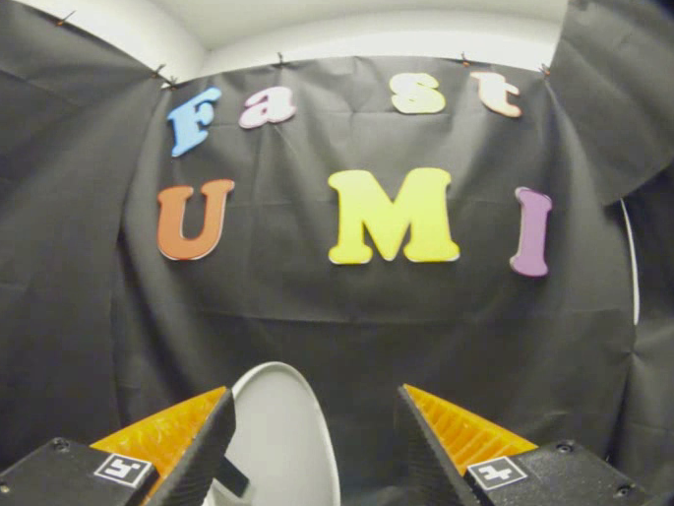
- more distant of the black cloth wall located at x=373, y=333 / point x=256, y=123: point x=256, y=123
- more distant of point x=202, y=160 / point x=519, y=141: point x=202, y=160
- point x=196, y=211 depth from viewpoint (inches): 44.5
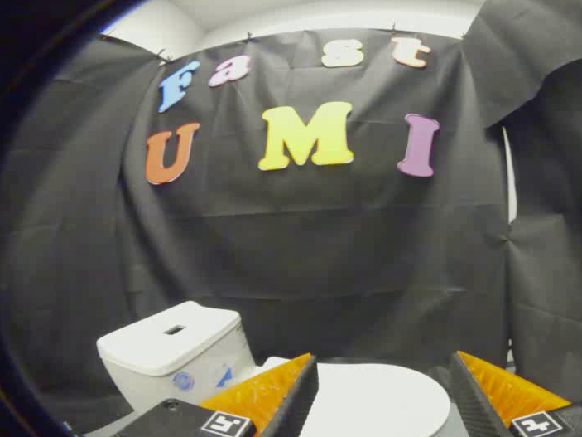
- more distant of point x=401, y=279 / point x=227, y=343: point x=401, y=279
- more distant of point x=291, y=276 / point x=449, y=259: point x=291, y=276
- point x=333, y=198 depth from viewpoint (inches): 44.2
